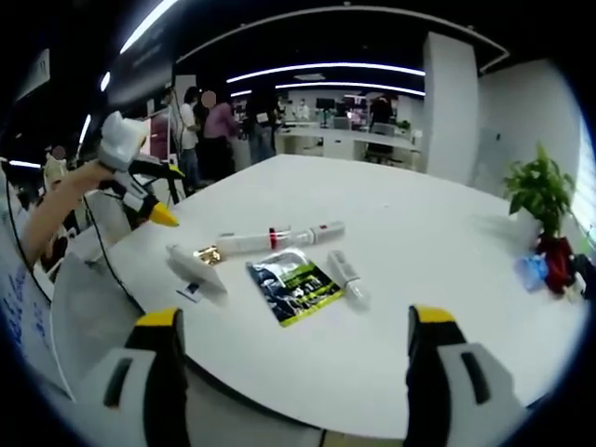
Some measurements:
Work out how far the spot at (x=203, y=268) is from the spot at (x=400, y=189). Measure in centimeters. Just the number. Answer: 73.2
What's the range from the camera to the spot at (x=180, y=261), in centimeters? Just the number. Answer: 33.8
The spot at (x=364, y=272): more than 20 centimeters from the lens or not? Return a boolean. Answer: True
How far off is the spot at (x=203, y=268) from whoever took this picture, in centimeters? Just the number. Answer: 31.0
